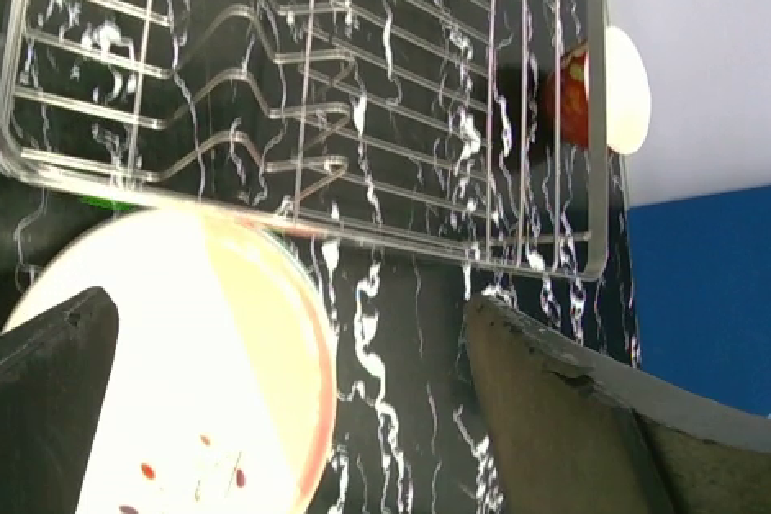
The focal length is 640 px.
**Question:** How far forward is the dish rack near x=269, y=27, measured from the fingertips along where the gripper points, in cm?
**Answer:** Approx. 30.1 centimetres

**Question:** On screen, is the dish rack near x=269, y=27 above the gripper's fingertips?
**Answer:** Yes

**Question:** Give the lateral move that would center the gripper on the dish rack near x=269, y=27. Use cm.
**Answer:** Left by 2.2 centimetres

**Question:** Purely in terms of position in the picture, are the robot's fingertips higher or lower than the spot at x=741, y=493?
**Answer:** Higher

